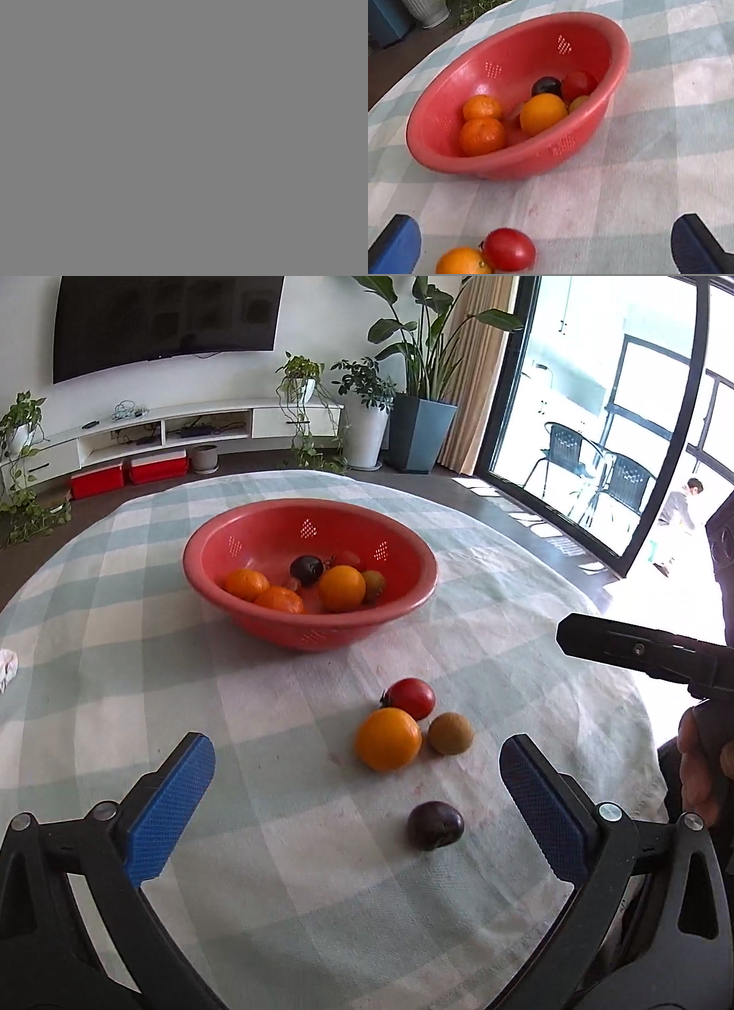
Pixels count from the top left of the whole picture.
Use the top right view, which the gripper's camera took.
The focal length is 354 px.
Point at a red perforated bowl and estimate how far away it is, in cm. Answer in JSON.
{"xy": [486, 166], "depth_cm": 21.2}
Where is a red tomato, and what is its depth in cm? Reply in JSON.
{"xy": [509, 250], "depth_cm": 20.3}
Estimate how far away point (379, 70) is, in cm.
230.4
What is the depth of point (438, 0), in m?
2.282
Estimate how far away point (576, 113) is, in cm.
21.4
